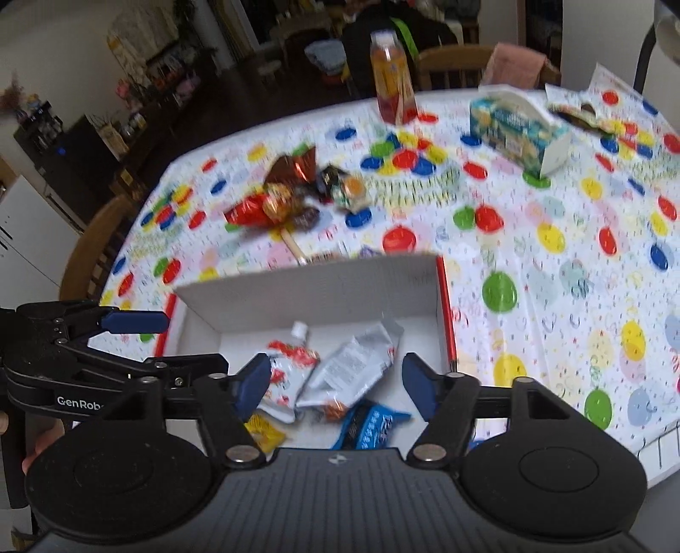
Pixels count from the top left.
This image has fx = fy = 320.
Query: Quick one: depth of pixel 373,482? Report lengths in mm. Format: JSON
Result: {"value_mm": 48}
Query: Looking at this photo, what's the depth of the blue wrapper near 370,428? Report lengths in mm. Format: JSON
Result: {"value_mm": 258}
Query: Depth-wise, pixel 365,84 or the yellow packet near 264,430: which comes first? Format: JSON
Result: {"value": "yellow packet near 264,430"}
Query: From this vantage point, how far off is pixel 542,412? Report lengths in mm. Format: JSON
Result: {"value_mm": 71}
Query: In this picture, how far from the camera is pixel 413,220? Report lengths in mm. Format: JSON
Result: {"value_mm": 416}
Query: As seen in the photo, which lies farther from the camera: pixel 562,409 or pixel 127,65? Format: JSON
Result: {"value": "pixel 127,65"}
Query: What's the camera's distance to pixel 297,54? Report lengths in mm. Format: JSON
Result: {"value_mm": 2726}
